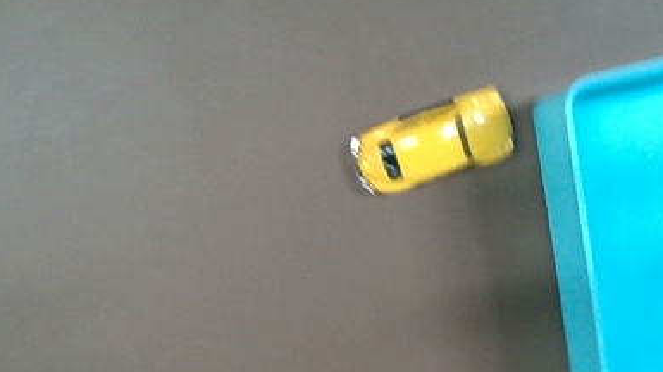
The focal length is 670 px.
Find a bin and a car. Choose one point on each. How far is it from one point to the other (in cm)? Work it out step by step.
Bin: pixel (582, 298), depth ~ 42.1 cm
Car: pixel (429, 142), depth ~ 43.2 cm
Gap in the image plane ~ 13.9 cm
Depth gap = 43.2 - 42.1 = 1.1 cm
Total distance = sqrt(gap in the image plane**2 + depth gap**2) = sqrt(13.9**2 + 1.1**2) = 13.9 cm
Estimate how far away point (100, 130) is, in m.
0.454
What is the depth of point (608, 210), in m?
0.475
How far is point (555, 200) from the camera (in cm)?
43.8
